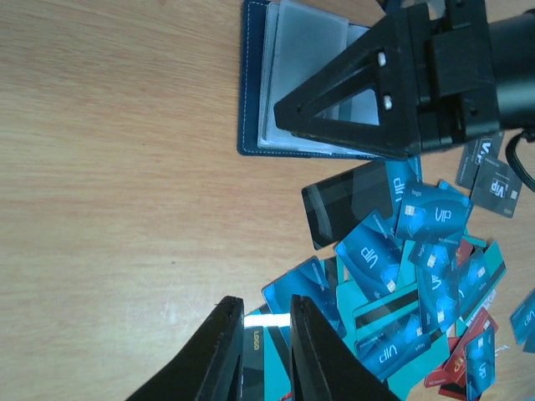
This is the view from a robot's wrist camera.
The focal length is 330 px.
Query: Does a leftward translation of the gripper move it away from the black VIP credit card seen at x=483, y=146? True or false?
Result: true
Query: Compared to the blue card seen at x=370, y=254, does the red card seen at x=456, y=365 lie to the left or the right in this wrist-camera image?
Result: right
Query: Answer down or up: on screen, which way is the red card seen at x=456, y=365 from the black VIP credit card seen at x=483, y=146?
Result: down
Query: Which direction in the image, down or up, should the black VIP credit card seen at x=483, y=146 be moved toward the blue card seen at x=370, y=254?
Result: down
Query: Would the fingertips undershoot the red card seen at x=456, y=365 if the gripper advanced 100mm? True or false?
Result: true
